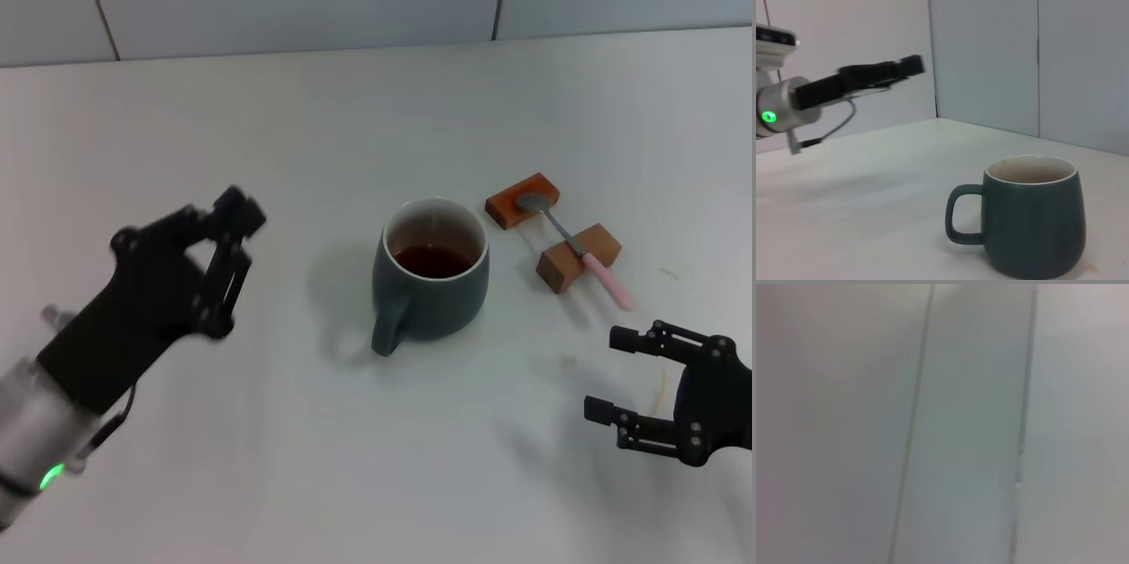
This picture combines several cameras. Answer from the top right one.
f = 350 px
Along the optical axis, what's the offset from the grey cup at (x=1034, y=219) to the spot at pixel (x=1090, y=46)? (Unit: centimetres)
roughly 31.6 centimeters
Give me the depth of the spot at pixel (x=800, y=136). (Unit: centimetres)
roughly 87.9 centimeters
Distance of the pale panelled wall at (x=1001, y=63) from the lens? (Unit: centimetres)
roughly 79.9 centimeters
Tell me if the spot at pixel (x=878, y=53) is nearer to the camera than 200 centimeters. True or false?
true
